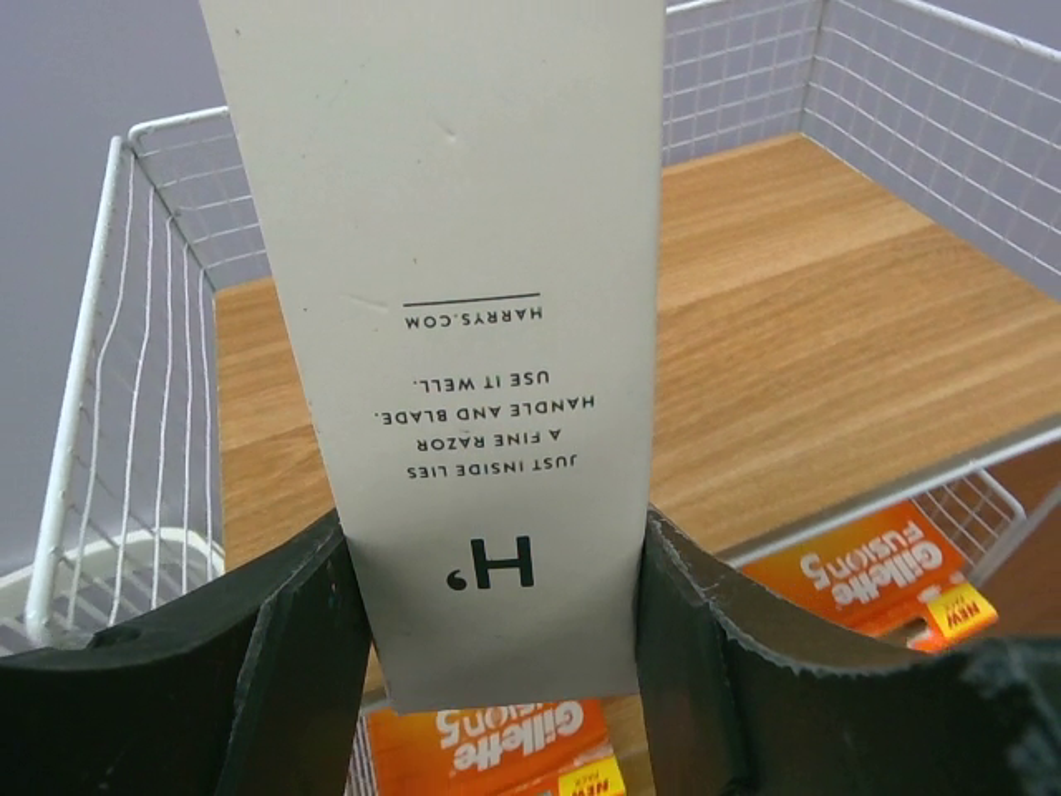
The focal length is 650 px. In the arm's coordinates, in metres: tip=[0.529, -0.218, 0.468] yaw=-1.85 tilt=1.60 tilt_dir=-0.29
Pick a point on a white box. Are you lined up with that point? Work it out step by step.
White box: pixel (451, 156)
Where the gripper would land if lowered straight down: (559, 743)
Error right in the picture ≈ 0.005 m, after correcting for the viewing angle (in raw pixels, the point is left of the landing spot)
Error up in the picture ≈ -0.011 m, after correcting for the viewing angle (in raw pixels, the point is above the landing spot)
Picture right, in the arm's axes = (cos(yaw), sin(yaw)) = (cos(-1.85), sin(-1.85)) = (-0.276, -0.961)
Picture up, in the arm's axes = (-sin(yaw), cos(yaw)) = (0.961, -0.276)
Move = error right × picture right + error up × picture up = 0.005 × (-0.276, -0.961) + (-0.011) × (0.961, -0.276) = (-0.012, -0.002) m
Target = tip + move = (0.529, -0.218) + (-0.012, -0.002) = (0.517, -0.220) m
Distance to move = √((-0.012)² + (-0.002)²) = 0.012 m
Lined up (within 0.02 m)? 0.012 < 0.02, so yes
